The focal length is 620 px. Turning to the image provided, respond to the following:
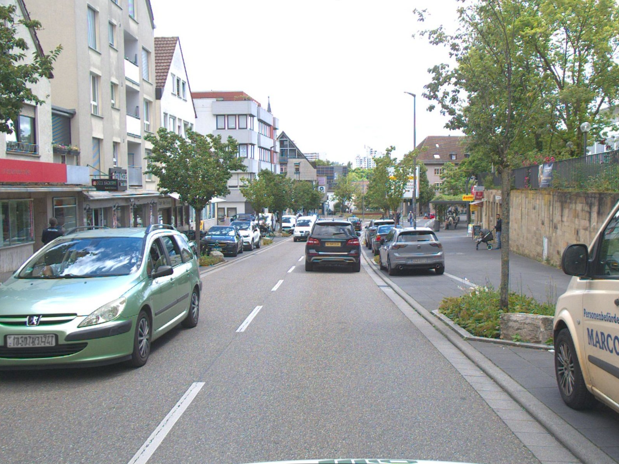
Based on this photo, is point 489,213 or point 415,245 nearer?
point 415,245

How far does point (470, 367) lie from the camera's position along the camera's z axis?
270 inches

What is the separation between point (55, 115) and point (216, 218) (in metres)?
45.4

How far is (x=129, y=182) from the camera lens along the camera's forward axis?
1294 inches

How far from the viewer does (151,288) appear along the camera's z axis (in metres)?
7.43

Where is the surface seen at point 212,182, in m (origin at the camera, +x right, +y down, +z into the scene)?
(-3.90, -1.90, 25.26)

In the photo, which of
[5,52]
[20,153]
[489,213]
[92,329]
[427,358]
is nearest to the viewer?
[92,329]

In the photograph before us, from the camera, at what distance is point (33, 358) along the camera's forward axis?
6880 mm

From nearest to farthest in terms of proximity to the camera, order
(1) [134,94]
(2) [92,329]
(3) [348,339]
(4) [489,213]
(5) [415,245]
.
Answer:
(2) [92,329] → (3) [348,339] → (5) [415,245] → (1) [134,94] → (4) [489,213]

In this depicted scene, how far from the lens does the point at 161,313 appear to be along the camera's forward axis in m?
7.73

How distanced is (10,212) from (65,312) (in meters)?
17.5

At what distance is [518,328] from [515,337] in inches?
5.3

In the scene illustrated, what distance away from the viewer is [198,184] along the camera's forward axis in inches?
1012

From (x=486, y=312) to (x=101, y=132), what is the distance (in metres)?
23.9

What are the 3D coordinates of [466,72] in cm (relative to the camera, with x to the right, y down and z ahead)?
(275, -267, 1083)

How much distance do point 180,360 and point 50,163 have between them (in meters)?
18.7

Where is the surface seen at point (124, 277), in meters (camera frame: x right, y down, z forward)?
(-2.18, 0.51, 7.46)

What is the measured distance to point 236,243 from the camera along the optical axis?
31.1 metres

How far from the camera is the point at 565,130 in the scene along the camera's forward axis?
32368 mm

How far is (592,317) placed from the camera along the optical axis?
4.79 meters

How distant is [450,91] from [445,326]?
3.75 meters

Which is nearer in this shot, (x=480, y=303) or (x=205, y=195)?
(x=480, y=303)
